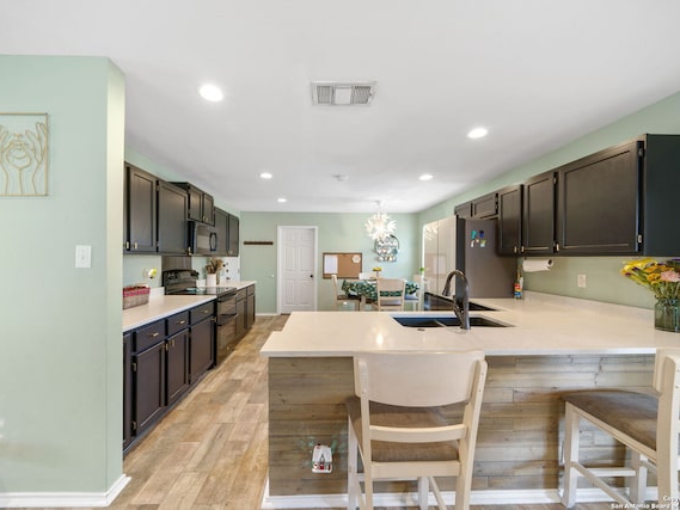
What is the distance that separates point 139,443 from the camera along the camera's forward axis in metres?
2.16

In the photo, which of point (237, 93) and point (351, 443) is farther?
point (237, 93)

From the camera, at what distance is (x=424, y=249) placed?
4514 mm

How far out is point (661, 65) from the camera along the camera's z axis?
5.60 feet

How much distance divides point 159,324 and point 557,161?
387 centimetres

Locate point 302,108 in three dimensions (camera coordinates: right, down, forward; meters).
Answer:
(-0.26, -1.03, 2.13)

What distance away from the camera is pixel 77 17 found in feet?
4.31

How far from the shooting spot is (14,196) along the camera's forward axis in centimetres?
156

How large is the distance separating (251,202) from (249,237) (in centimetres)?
138

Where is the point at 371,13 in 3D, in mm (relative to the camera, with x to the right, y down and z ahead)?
(133, -1050, 1327)

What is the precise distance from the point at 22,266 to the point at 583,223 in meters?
3.54

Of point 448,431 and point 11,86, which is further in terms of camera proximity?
point 11,86

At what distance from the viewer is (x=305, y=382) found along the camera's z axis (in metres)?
1.63

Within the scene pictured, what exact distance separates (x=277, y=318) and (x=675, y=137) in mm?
6248

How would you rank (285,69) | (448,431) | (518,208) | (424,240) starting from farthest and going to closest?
(424,240) > (518,208) > (285,69) > (448,431)

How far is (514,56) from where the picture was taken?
5.30ft

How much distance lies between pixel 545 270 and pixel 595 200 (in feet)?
3.80

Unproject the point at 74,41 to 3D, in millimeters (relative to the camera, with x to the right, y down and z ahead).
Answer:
(-1317, -1060, 1465)

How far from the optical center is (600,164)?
2.11 meters

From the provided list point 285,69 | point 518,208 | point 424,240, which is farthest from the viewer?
point 424,240

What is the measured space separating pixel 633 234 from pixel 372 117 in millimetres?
1830

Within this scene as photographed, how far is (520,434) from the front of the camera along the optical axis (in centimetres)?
172
